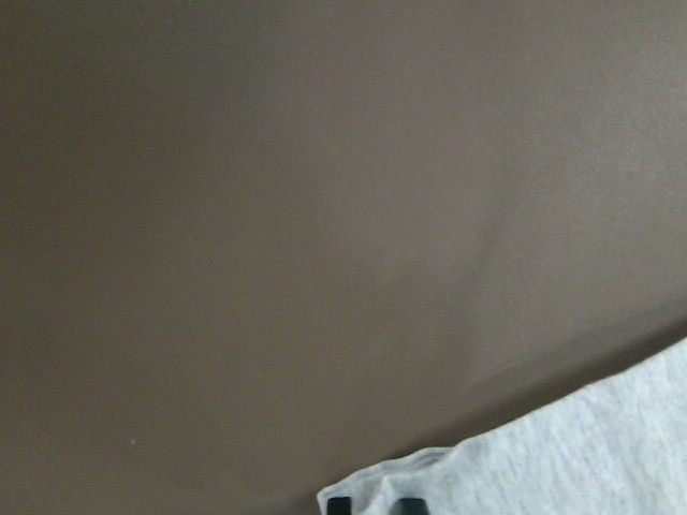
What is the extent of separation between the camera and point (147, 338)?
5.93 inches

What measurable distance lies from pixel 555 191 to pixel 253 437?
125mm

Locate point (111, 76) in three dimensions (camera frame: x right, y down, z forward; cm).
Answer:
(-6.9, -5.5, 14.8)

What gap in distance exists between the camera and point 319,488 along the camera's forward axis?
0.516 feet

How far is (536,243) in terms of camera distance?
0.16 m

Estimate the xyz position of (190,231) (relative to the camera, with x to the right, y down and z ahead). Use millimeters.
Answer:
(-47, -9, 152)

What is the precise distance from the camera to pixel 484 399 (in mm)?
163

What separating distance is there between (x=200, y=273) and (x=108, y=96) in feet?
0.19

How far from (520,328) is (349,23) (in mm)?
112

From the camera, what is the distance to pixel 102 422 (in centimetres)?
15.0

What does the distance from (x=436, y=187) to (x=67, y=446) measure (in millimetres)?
138

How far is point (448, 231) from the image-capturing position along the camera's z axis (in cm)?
16.1

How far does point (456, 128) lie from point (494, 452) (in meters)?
0.10

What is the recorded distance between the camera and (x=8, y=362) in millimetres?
146

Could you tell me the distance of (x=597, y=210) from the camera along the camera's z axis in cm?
16.6

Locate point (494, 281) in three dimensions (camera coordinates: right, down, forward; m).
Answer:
(0.049, 0.007, 0.163)

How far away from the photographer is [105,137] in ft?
0.49

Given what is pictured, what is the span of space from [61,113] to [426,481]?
6.11 inches
